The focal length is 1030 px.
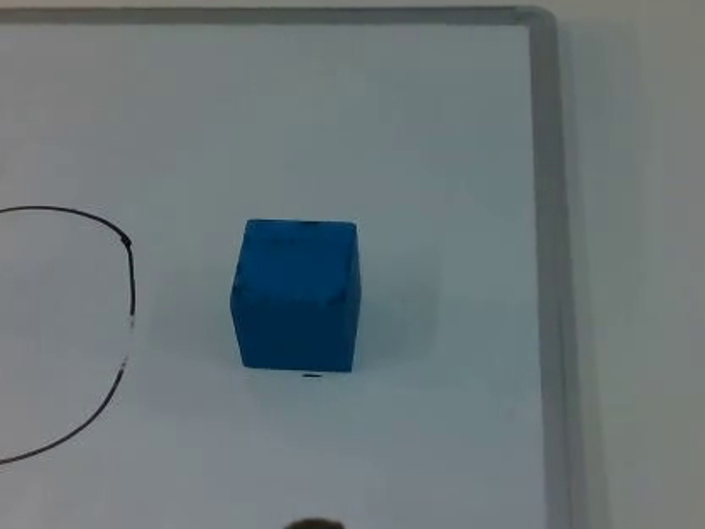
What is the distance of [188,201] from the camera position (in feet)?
1.838

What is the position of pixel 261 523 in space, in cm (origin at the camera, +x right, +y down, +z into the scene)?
(-3.8, 10.8, 42.7)

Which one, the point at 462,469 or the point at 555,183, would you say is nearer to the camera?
the point at 462,469

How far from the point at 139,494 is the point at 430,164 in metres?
0.239

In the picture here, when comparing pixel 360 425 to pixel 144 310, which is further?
pixel 144 310

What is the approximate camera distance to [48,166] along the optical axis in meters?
0.587

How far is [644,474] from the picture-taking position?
0.435 m

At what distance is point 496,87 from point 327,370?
0.225 meters

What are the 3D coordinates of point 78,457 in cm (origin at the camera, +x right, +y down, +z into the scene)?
(-12.0, 8.5, 45.6)

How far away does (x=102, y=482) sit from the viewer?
447mm

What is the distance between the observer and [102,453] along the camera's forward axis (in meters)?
0.457

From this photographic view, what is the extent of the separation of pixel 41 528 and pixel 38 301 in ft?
0.419

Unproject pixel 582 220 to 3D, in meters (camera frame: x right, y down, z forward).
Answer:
(0.121, -0.023, 0.539)

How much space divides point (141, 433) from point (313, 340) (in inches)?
3.45

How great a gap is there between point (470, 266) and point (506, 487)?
12.7 centimetres

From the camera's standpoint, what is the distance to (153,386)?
18.87 inches

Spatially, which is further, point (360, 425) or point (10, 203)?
point (10, 203)

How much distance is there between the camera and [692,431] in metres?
0.447

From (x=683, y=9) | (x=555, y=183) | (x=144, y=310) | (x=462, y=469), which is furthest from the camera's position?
(x=683, y=9)

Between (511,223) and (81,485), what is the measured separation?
24.6cm

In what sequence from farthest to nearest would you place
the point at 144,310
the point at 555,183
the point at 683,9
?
1. the point at 683,9
2. the point at 555,183
3. the point at 144,310

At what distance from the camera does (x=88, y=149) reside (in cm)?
59.5

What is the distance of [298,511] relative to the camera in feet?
1.409
